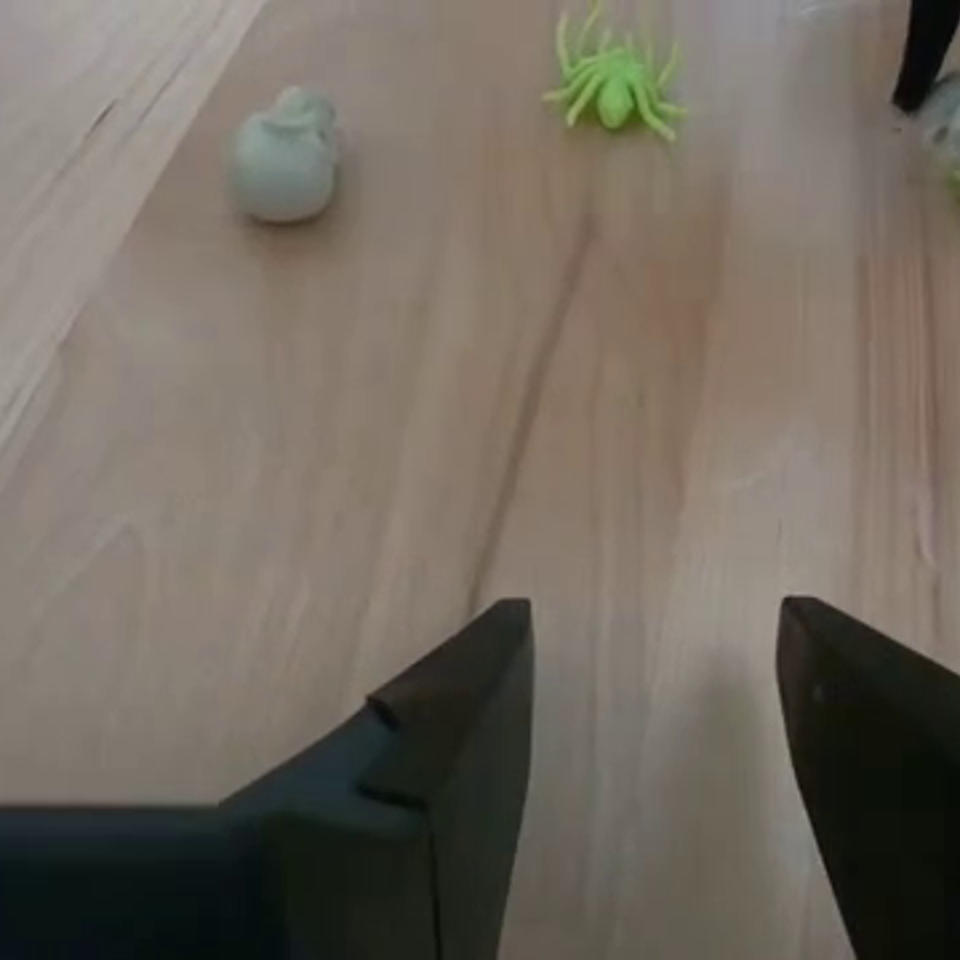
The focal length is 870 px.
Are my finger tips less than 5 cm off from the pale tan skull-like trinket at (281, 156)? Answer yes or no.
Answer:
no
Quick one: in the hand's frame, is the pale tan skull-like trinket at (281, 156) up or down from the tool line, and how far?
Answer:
5.6 cm up
